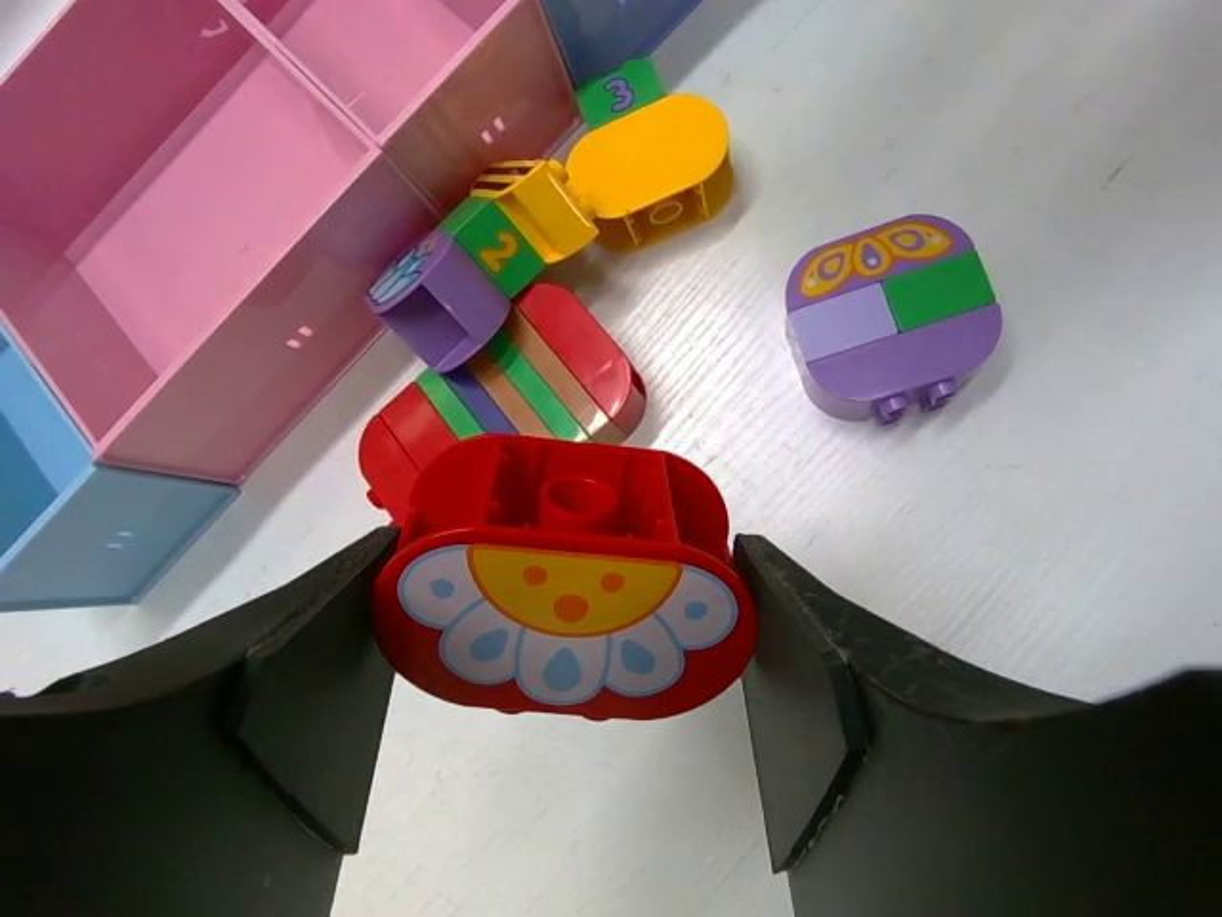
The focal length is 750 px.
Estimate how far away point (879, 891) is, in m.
0.076
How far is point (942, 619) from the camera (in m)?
0.260
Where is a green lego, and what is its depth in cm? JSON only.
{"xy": [625, 90], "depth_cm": 28.5}
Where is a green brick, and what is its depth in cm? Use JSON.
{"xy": [948, 287], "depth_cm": 24.6}
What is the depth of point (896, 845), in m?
0.069
